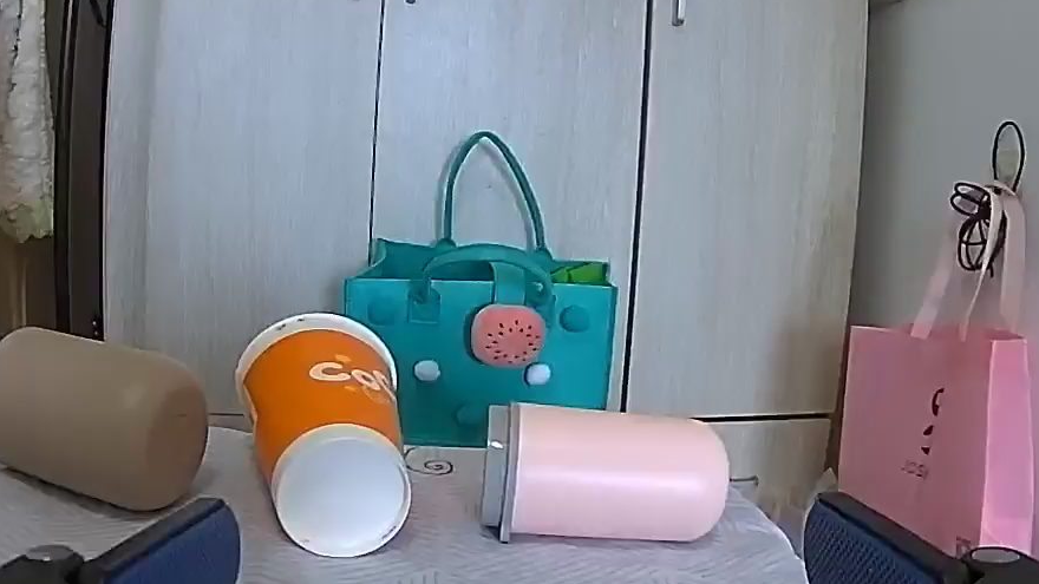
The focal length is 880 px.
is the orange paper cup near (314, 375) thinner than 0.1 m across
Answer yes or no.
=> yes
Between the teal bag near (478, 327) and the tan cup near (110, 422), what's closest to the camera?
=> the tan cup
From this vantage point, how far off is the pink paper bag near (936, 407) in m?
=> 0.900 m
